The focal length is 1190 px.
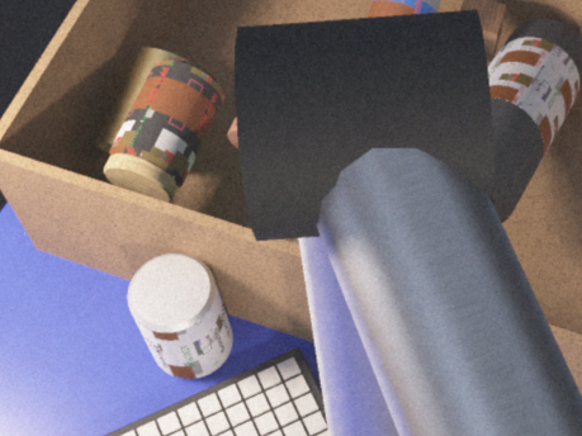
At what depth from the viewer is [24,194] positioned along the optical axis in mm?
1063

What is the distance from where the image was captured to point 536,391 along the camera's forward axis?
335mm

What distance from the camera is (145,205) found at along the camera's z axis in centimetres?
98.3

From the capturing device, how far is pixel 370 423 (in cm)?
49.2

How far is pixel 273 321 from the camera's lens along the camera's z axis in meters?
1.086

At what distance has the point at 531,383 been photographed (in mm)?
336

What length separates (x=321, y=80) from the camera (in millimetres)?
368

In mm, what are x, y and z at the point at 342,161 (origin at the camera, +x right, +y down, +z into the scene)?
(16, -17, 369)

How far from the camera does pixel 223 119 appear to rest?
122.3 centimetres

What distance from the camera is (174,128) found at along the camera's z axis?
1064 millimetres
